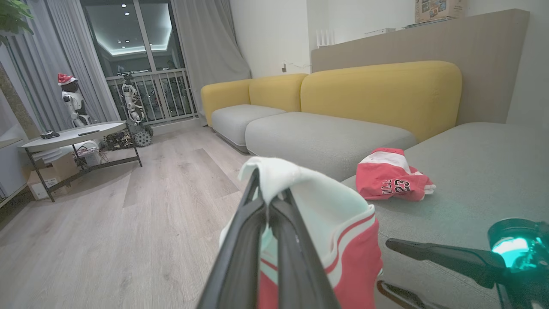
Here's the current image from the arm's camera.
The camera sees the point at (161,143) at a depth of 9.4 ft.
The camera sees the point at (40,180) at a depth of 5.0 ft.
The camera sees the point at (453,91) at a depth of 3.5 ft.
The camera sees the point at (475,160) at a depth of 2.1 ft.
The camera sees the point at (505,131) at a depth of 2.8 ft.
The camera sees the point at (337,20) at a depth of 7.1 ft.
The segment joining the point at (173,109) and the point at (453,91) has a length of 12.5 ft.
